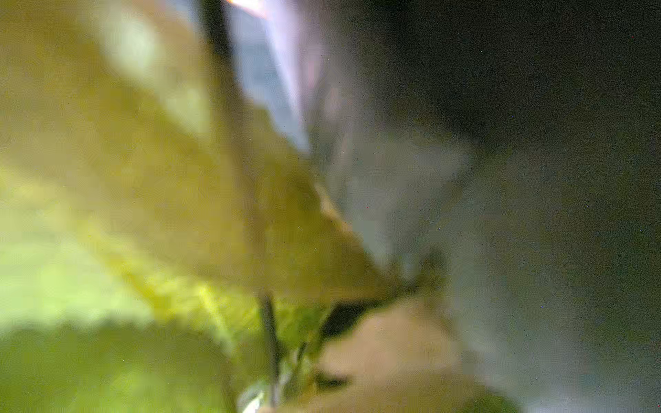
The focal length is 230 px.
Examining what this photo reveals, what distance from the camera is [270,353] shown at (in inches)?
3.68

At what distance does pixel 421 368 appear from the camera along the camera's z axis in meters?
0.056

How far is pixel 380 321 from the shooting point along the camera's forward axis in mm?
60

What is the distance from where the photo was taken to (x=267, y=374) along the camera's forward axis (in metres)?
0.096

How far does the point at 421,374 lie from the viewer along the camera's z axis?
0.187ft
